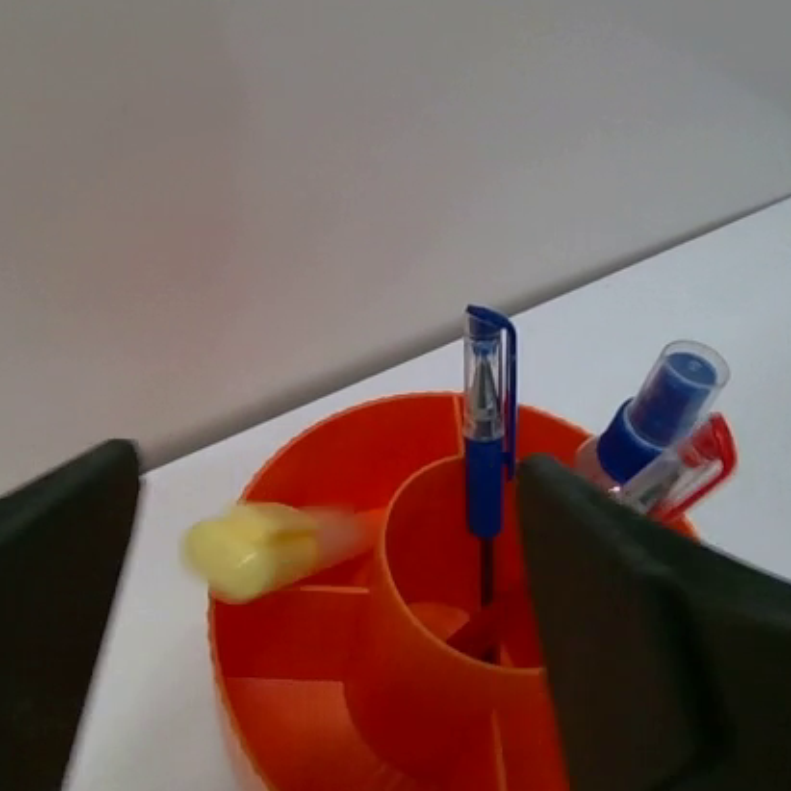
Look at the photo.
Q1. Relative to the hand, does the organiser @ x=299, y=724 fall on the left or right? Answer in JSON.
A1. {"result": "left"}

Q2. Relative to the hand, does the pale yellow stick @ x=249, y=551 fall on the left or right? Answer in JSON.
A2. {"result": "left"}

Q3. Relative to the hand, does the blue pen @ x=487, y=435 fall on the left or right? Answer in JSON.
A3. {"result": "right"}

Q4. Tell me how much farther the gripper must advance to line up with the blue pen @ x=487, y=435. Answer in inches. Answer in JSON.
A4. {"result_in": 1.3}

